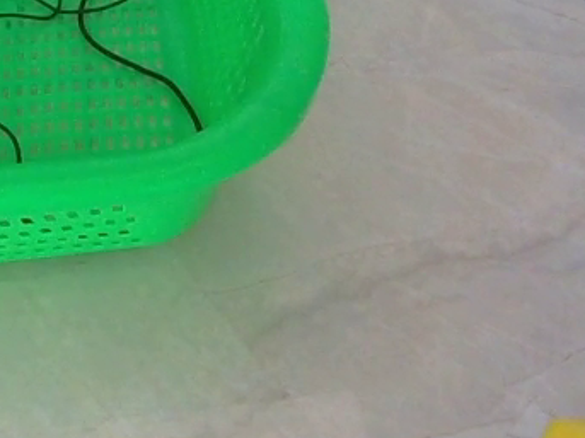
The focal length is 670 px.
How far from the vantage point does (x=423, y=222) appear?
0.949ft

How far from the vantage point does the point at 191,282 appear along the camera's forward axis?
0.262 m

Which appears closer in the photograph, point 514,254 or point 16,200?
point 16,200

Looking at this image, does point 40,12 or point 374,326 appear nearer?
point 374,326

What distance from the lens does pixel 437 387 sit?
0.252 m

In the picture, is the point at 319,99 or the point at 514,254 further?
the point at 319,99

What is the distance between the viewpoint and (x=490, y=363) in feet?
0.852

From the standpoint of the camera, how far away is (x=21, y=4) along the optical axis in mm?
325

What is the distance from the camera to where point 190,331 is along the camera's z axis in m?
0.251

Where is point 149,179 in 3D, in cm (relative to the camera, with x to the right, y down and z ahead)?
(-3.8, -1.0, 17.2)

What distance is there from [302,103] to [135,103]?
0.133m

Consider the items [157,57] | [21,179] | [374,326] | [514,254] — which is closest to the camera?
[21,179]

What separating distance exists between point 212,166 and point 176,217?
2.57 inches

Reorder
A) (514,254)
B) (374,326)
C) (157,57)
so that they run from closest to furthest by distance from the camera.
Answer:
(374,326) → (514,254) → (157,57)

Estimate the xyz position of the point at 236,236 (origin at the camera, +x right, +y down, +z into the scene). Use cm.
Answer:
(-2.3, 0.7, 27.5)

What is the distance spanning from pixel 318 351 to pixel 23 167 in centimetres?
13.3

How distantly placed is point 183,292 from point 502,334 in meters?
0.121

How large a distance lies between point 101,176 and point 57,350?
0.330 feet

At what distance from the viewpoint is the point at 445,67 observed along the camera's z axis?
33.9 centimetres

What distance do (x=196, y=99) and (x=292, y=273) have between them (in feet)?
0.295

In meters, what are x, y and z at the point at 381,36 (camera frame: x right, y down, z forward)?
(0.044, -0.092, 0.346)

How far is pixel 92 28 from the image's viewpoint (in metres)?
0.321

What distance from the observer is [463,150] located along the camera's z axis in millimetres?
312
